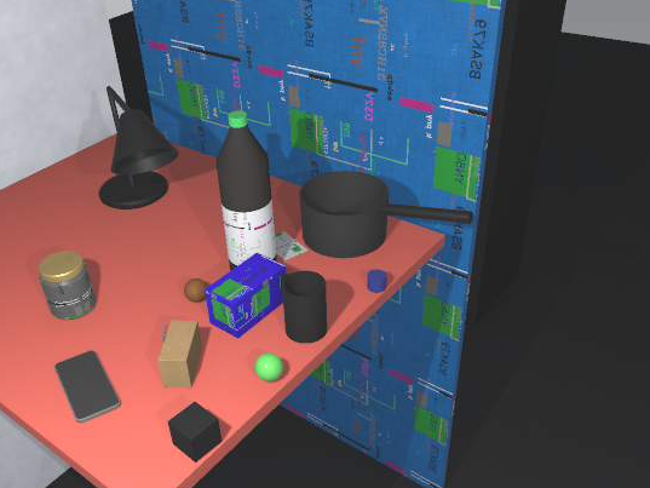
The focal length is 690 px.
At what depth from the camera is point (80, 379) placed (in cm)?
104.2

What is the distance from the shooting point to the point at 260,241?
1200 mm

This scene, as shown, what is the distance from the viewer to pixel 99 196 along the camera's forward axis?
150.7 centimetres

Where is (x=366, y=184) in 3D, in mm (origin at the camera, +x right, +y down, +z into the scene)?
(81, -117, 1392)

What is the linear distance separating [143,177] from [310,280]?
0.628 meters

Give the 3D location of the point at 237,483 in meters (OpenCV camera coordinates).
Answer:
(-0.257, 0.711, 1.999)

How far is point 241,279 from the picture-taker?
1.138 m

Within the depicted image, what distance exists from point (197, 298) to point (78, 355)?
223 mm

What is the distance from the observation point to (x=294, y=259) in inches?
51.56

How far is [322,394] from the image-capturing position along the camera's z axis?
6.806 feet

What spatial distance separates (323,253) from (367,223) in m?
0.105

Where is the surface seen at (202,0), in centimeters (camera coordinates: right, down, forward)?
(-28.3, -56.1, 160.4)

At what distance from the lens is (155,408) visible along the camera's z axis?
1.001 meters

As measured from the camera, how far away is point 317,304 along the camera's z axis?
3.536 feet

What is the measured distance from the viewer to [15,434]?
1832 millimetres

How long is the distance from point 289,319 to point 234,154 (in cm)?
28.0
